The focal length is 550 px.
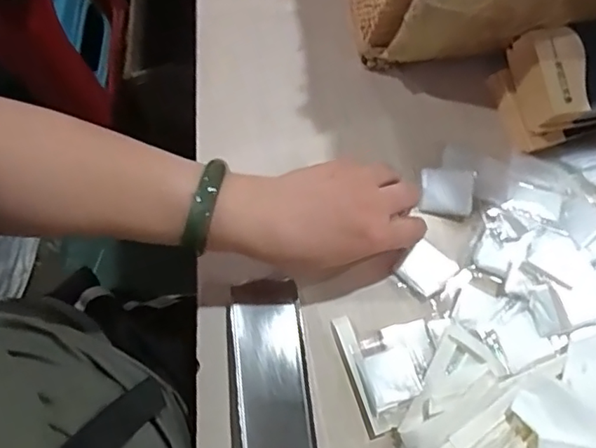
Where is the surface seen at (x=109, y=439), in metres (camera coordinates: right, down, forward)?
(-0.114, 0.129, 0.332)

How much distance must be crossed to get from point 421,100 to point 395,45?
0.235ft

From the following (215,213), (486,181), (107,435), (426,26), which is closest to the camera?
(107,435)

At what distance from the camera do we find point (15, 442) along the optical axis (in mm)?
273

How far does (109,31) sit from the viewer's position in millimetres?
1030

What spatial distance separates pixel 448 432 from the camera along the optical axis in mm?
405

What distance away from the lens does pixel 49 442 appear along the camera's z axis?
31.1 centimetres

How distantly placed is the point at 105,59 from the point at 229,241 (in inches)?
33.05

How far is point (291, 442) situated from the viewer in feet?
1.586

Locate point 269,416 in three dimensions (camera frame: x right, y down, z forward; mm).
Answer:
(-25, 170, 488)

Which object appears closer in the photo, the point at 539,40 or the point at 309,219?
the point at 309,219

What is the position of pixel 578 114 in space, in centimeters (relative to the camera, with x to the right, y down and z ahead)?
(21.9, -8.6, 43.2)

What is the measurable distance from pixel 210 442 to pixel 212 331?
0.083 m

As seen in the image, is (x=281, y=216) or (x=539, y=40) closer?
(x=281, y=216)

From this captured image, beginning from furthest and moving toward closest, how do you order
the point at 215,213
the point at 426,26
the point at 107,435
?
the point at 426,26 → the point at 215,213 → the point at 107,435

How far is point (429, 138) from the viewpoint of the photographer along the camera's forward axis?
491 mm

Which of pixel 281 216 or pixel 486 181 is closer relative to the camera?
pixel 281 216

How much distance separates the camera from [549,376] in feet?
1.362

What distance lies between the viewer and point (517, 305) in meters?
0.441

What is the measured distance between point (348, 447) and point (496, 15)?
1.132ft

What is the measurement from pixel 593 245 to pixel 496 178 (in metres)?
0.092

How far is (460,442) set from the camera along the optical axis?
402 mm

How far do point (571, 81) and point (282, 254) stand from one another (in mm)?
267
